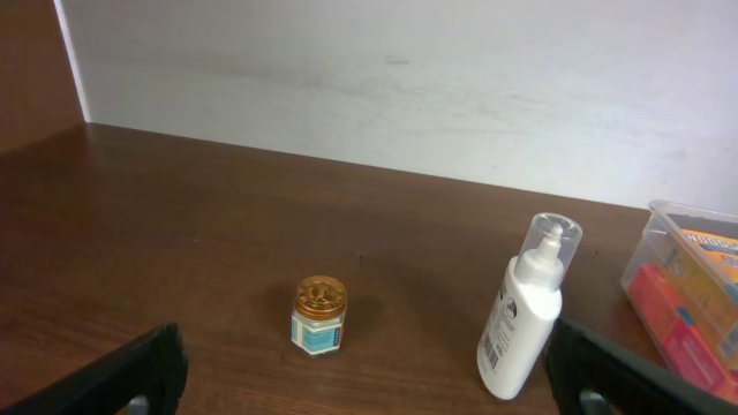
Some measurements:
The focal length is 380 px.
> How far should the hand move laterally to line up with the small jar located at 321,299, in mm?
36mm left, approximately.
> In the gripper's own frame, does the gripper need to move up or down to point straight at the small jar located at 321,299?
It's down.
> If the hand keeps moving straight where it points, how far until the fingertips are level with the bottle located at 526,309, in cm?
11.0cm from the fingertips.
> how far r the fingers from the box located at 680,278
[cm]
The gap is 36.9cm.
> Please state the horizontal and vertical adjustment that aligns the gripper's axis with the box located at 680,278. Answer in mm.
You'd move 280mm right and 131mm down.
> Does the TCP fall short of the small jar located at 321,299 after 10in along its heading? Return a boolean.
false
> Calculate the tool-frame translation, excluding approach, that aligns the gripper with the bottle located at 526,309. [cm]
Shift 9.8cm right and 8.6cm down.
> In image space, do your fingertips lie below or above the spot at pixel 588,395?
The fingertips appear above the spot at pixel 588,395 in the picture.
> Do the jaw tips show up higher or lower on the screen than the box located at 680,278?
In the photo, the jaw tips appear lower than the box located at 680,278.
